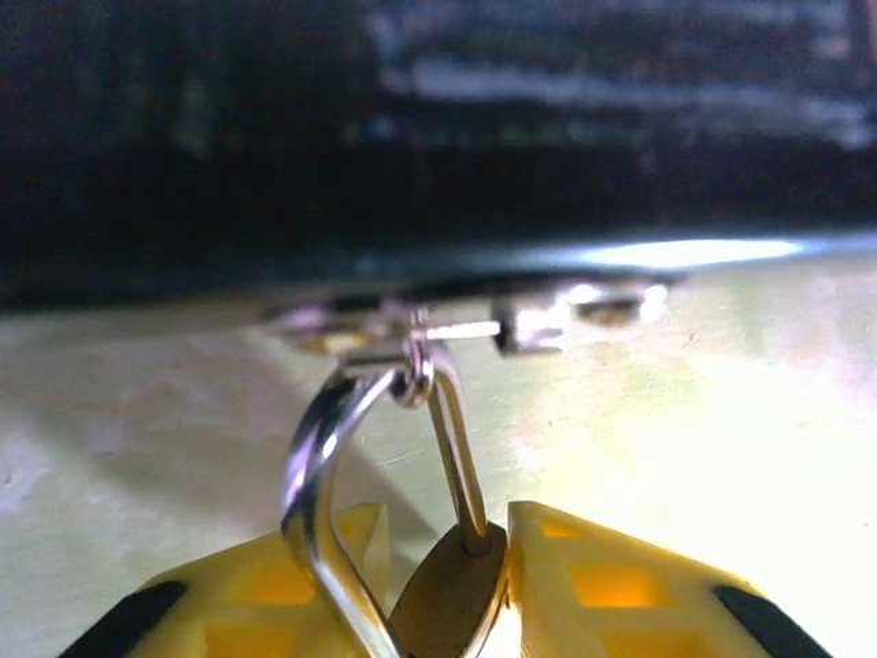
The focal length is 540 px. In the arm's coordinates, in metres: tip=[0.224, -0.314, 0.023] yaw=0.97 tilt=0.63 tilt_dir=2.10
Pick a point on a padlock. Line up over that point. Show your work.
Padlock: at (443, 605)
Spot straight below the gripper: (427, 481)
Gap right in the image ≈ -0.001 m
Gap up in the image ≈ -0.016 m
Image right, in the arm's axes = (cos(yaw), sin(yaw)) = (cos(0.97), sin(0.97)) = (0.565, 0.825)
Image up, in the arm's axes = (-sin(yaw), cos(yaw)) = (-0.825, 0.565)
Move = gap right × image right + gap up × image up = -0.001 × (0.565, 0.825) + (-0.016) × (-0.825, 0.565) = (0.013, -0.010) m
New position = tip + move = (0.224, -0.314) + (0.013, -0.010) = (0.237, -0.324) m
Distance to move = √(0.013² + (-0.010)²) = 0.016 m
Already lined up (within 0.02 m)? 0.016 < 0.02, so yes
